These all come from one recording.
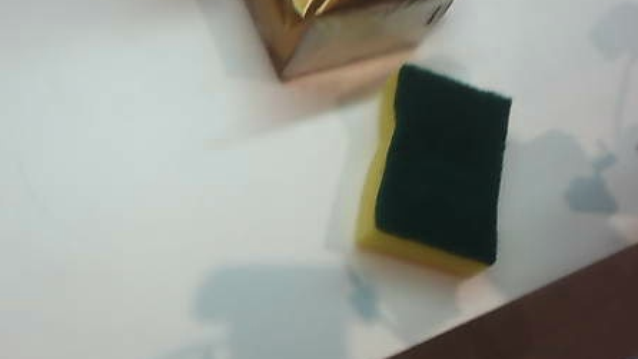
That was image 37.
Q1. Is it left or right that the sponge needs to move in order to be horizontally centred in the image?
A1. left

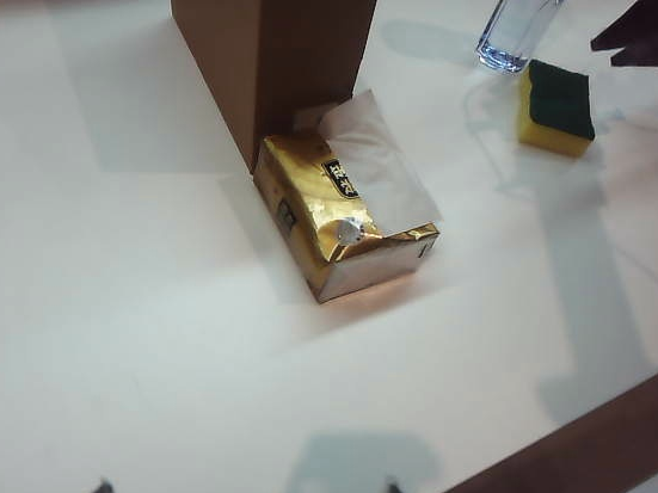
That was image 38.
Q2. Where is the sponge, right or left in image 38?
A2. right

